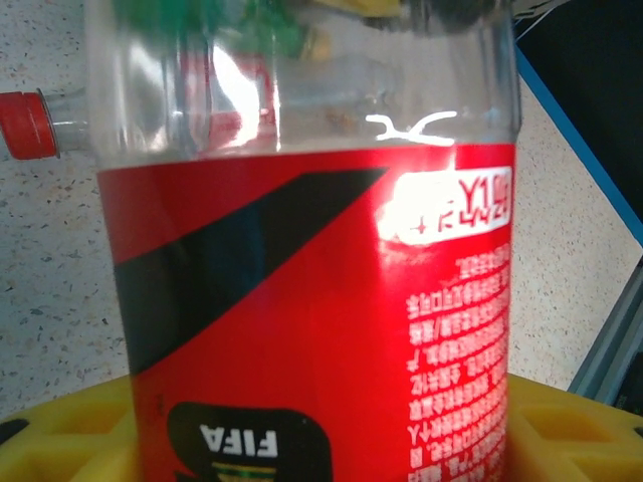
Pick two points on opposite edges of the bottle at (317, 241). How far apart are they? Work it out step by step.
True size ≈ 5.5 cm
Edges: (110, 241), (510, 241)
Size in pixels = 510 - 110 = 400 px
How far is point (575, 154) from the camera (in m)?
0.508
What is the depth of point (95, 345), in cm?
18.9
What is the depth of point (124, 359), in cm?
19.2
